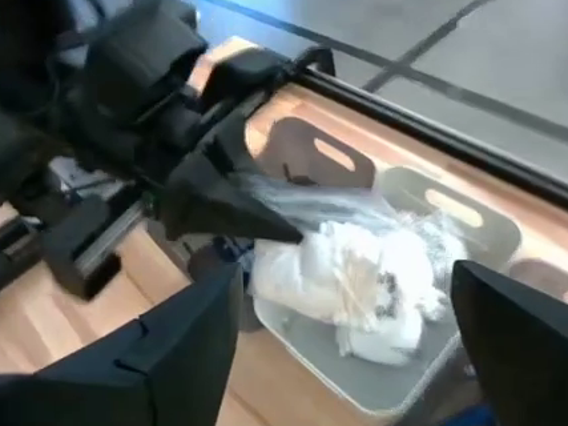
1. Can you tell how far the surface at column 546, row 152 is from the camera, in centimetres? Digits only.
160.6
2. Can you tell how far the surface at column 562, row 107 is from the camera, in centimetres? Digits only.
172.7
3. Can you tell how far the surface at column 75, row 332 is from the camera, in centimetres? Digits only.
44.7
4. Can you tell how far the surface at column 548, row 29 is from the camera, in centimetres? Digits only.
206.6
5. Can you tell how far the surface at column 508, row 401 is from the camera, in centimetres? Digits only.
8.7
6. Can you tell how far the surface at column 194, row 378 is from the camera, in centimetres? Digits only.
7.6
